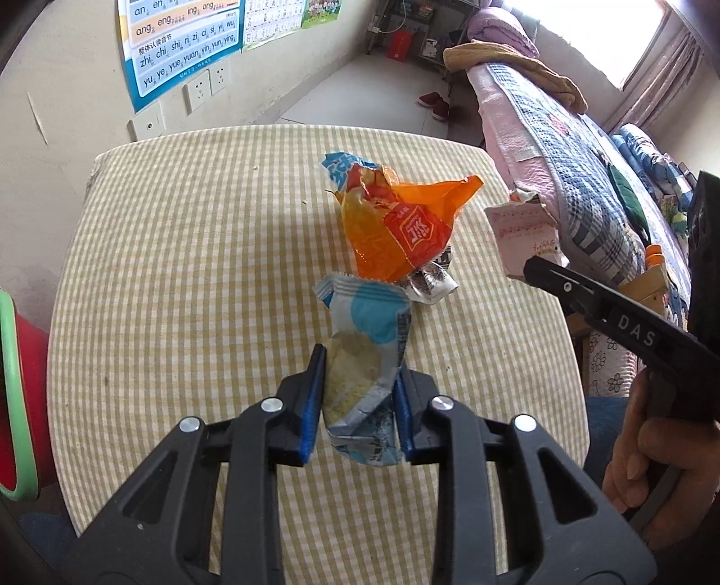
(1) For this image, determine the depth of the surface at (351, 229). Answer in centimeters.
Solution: It's 19.9 cm away.
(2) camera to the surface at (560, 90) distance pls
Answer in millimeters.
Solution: Roughly 813 mm.
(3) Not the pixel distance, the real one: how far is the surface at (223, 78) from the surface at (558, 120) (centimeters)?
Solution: Roughly 98.4 cm.
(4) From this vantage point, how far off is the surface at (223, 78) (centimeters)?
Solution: It's 54.5 cm away.
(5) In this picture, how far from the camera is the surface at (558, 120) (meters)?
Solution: I'd estimate 0.568 m.
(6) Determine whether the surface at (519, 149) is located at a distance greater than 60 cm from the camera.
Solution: Nope.
